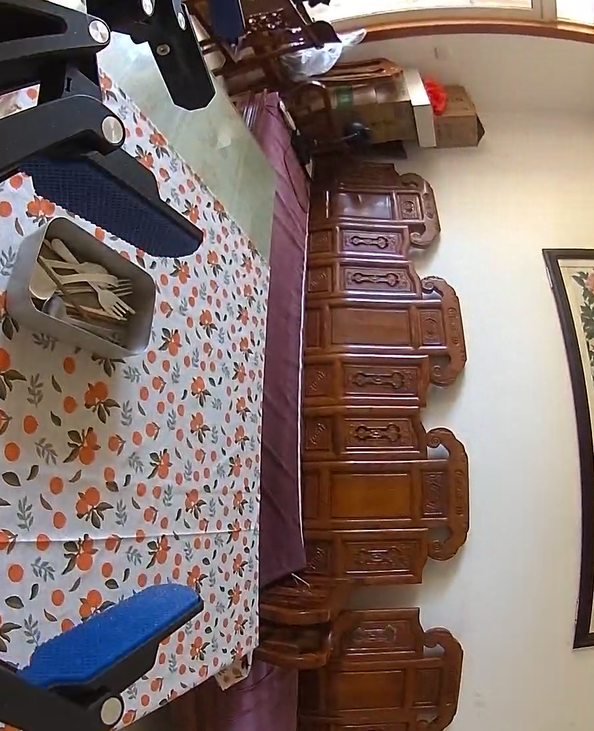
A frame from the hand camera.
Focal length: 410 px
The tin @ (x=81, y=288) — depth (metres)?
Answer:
Approx. 0.47 meters
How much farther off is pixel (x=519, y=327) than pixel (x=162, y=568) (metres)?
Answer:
Approx. 1.06 meters
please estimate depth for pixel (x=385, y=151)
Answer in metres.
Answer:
Approx. 2.12 meters
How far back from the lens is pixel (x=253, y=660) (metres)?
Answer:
Approx. 0.88 meters
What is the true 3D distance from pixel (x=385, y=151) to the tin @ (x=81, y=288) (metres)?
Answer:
Approx. 2.17 meters
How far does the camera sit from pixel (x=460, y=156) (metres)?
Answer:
Approx. 2.04 meters
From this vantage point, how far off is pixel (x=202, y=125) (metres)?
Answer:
Approx. 0.81 meters
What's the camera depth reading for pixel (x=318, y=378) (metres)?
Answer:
Approx. 1.67 meters
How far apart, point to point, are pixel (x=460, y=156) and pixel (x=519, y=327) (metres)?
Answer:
Approx. 1.16 meters
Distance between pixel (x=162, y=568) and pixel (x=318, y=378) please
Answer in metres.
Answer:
Approx. 1.18 meters
